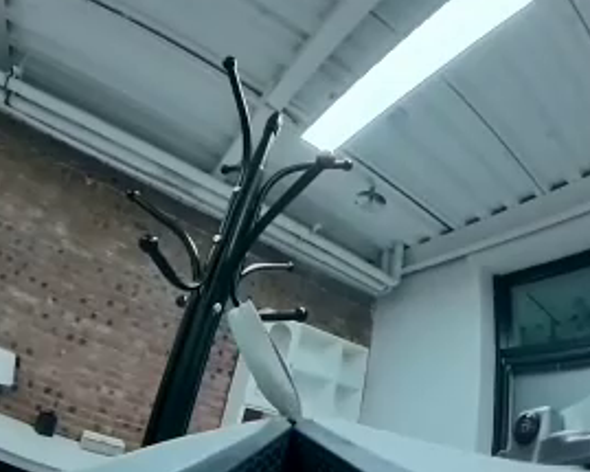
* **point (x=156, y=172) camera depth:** 215.2 cm.
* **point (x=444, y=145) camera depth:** 196.0 cm.
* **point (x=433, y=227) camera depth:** 267.2 cm.
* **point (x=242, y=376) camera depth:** 207.4 cm.
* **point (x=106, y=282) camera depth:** 198.9 cm.
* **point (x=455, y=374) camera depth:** 214.1 cm.
